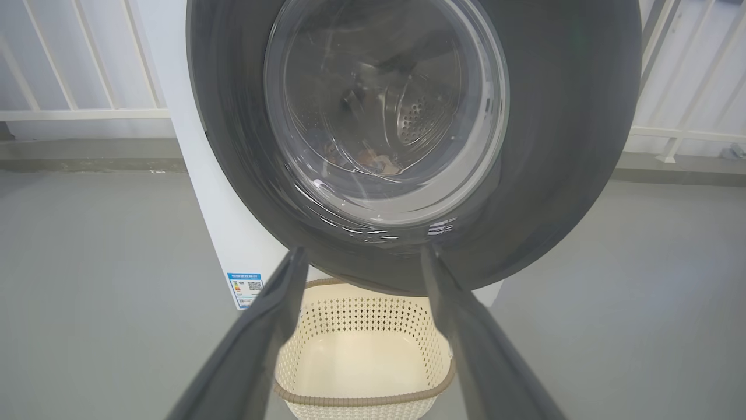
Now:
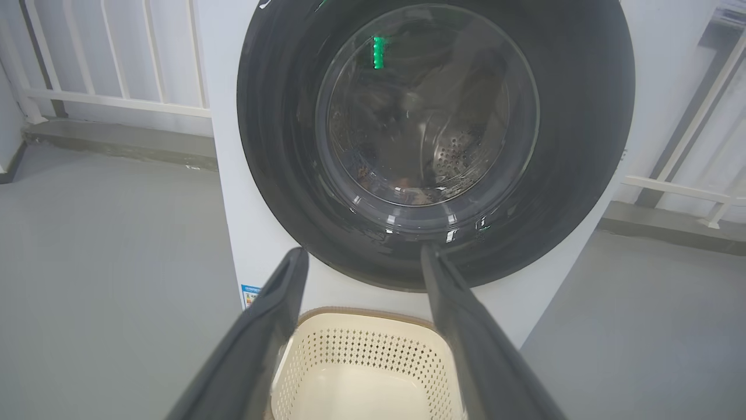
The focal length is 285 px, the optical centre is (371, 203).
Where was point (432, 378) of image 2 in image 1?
[422, 330]
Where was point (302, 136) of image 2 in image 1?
[262, 119]
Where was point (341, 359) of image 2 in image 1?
[336, 328]
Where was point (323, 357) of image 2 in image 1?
[318, 329]
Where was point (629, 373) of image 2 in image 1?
[597, 299]
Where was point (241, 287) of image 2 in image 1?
[228, 275]
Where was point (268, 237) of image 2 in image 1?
[244, 229]
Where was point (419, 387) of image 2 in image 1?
[412, 341]
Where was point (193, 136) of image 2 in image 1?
[152, 139]
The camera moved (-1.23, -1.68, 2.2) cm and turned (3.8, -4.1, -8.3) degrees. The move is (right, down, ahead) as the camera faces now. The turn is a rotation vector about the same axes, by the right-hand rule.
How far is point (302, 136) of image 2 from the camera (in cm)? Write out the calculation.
In image 1: (262, 119)
Lens distortion: small
With the camera's turn undone = (262, 119) rotated by (-3.8, 4.1, 8.3) degrees = (298, 128)
Parallax in y = 128 − 136 = -8 px, too small to triangulate
Depth ≈ 39.0 cm
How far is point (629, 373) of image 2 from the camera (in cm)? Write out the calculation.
In image 1: (597, 299)
Lens distortion: too large to triangulate
Depth ≈ 59.6 cm
